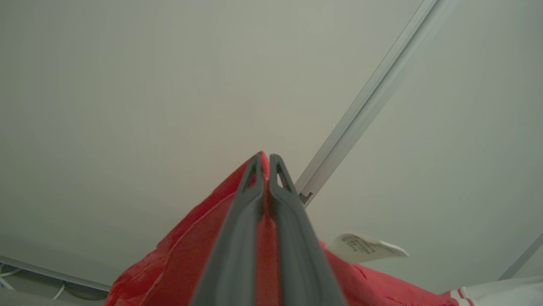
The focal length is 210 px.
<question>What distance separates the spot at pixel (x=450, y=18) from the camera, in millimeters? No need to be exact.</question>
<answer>430 millimetres</answer>
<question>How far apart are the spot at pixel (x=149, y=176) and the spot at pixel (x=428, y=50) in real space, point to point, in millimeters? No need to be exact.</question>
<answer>644 millimetres</answer>
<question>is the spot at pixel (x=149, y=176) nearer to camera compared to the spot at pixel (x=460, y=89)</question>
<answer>yes</answer>
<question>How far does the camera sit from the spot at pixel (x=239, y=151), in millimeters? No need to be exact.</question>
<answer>428 millimetres</answer>
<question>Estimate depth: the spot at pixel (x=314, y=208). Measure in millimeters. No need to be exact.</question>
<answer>513 millimetres</answer>
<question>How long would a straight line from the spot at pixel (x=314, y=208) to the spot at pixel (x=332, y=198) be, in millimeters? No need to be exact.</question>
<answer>53 millimetres</answer>
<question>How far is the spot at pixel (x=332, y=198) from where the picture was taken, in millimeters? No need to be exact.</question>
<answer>513 millimetres</answer>
